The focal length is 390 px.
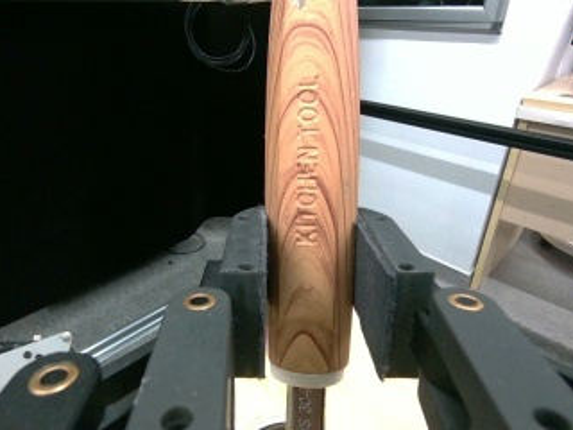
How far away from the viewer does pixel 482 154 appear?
1.30 m

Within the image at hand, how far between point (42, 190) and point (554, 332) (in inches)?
67.12

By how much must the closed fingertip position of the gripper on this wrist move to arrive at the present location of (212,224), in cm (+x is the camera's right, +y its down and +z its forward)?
(-35.9, 3.8, 172.0)

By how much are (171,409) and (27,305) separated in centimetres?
146.5

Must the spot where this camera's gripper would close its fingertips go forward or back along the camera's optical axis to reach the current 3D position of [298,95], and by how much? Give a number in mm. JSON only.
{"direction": "back", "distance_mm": 19}

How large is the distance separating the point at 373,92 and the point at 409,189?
0.40 m

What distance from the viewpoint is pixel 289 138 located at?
94mm

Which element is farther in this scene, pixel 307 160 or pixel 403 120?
pixel 403 120

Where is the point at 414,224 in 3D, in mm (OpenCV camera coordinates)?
(513, 40, 1577)

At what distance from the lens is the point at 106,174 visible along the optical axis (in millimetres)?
1269

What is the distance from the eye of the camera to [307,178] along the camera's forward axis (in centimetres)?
9.4

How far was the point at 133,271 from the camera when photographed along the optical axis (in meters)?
1.62

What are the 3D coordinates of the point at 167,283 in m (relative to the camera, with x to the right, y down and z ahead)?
(-0.484, 0.280, 1.560)

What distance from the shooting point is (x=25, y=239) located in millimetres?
1143

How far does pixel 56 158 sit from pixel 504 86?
1.36 metres

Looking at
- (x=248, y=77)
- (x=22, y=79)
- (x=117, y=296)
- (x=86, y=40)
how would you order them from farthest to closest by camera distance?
(x=248, y=77), (x=117, y=296), (x=86, y=40), (x=22, y=79)

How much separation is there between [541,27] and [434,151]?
0.47m

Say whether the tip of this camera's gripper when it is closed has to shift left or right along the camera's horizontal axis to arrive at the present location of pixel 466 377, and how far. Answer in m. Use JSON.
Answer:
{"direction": "right", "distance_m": 0.021}

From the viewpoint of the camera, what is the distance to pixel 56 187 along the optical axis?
3.782 ft

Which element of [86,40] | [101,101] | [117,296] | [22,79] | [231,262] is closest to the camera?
[231,262]

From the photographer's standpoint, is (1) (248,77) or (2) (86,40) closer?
(2) (86,40)

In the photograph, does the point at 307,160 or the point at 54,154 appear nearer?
the point at 307,160

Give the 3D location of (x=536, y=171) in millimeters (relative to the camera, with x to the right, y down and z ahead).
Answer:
(784, -138, 1238)

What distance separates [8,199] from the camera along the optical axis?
1.06m

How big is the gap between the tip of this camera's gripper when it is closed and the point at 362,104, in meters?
1.18

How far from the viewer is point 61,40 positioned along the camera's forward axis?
1.02 meters

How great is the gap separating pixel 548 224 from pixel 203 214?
1.29m
